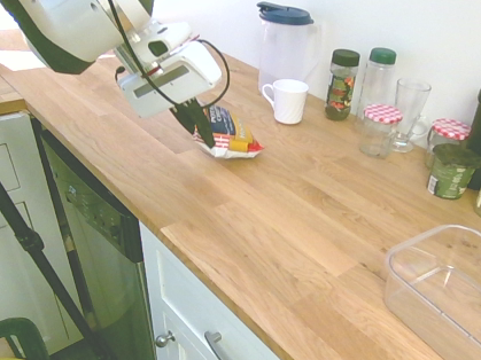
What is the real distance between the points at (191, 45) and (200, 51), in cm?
1.6
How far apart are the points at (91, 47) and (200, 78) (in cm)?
16.6
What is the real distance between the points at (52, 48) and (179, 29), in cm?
19.3
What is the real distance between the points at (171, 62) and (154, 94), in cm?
9.1
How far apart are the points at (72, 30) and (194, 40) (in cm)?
18.7
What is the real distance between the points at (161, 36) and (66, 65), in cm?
15.3
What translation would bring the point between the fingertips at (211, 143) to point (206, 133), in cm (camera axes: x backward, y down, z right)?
2.6, -1.4, -0.6
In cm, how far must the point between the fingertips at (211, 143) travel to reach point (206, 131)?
3.2
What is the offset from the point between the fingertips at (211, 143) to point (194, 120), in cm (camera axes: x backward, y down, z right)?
4.1, -3.3, -2.4
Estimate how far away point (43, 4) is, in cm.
57.1
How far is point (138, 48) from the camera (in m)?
0.69
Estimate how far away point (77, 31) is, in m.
0.58
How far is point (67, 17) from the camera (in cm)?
57.6
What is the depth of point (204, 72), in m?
0.70
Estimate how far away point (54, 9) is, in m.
0.57
